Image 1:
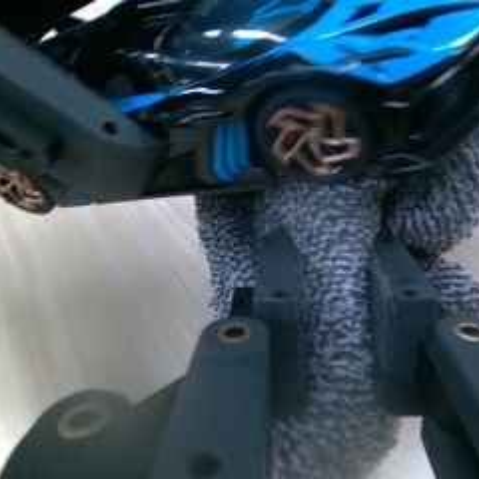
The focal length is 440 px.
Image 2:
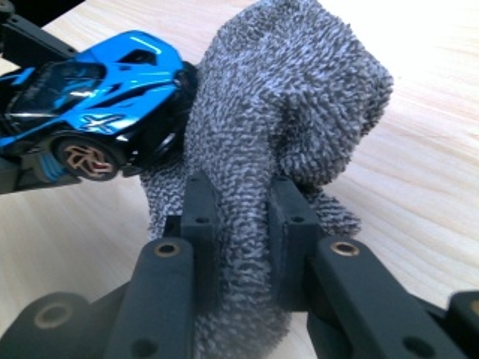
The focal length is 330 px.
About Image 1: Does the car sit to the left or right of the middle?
right
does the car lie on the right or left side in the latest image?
left
